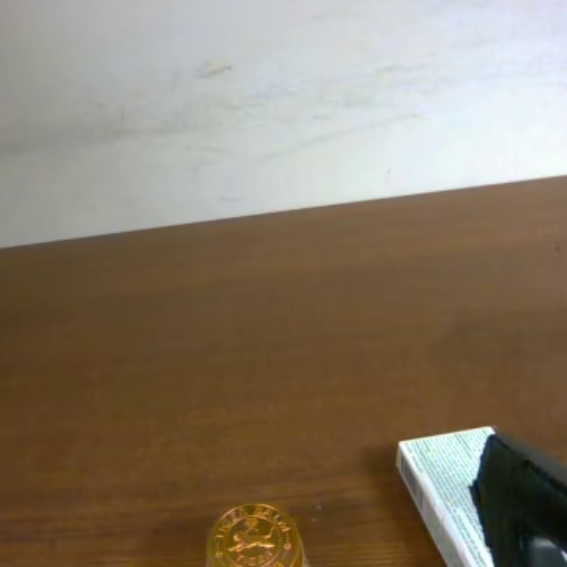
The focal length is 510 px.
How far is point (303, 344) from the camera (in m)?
0.393
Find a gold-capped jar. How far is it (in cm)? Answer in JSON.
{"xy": [255, 541], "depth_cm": 20.5}
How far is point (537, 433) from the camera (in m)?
0.290
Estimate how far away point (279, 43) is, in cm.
52.4
